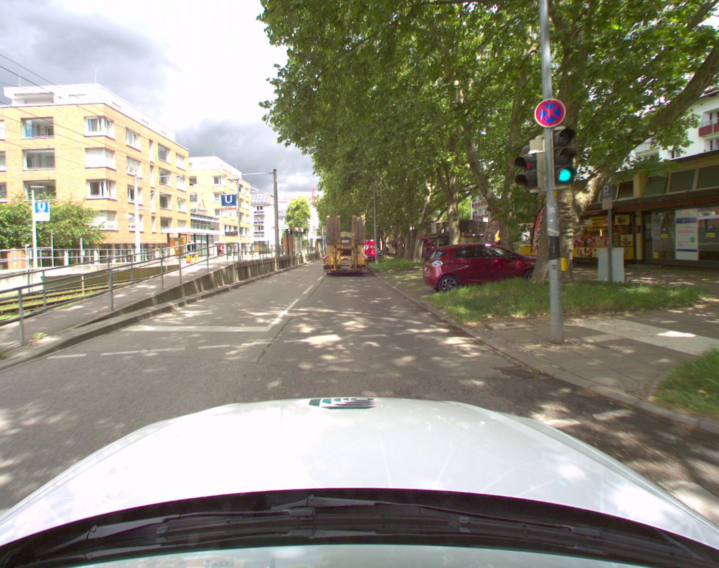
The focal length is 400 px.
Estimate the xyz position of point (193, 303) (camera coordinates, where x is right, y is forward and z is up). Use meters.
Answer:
(-4.91, 11.46, -0.55)

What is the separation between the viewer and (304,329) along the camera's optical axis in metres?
7.93

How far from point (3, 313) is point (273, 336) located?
8.95 m

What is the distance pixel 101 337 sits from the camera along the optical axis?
22.8 feet

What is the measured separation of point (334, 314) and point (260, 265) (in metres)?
14.0

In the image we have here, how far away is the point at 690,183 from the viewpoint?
15.4m

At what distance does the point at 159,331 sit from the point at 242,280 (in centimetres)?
1069

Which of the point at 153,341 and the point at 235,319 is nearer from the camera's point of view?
the point at 153,341

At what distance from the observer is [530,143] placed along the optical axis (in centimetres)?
634

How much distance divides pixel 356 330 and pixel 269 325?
1.86m

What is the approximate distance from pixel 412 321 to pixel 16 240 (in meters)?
26.0

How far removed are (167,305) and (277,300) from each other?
3305mm

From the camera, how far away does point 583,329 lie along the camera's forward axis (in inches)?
278

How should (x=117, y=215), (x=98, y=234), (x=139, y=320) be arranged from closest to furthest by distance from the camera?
(x=139, y=320) → (x=98, y=234) → (x=117, y=215)

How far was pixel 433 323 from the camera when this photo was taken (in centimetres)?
853

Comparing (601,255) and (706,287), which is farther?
(601,255)

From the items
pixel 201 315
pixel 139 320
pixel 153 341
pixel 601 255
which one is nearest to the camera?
pixel 153 341

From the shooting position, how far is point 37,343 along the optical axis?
6.15m

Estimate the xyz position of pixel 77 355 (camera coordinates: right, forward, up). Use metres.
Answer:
(-4.17, 5.73, -1.03)

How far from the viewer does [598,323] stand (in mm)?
7387

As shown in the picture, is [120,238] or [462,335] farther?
[120,238]

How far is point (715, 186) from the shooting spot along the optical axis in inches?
571

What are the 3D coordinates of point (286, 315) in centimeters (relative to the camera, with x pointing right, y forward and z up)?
(-180, 958, -73)
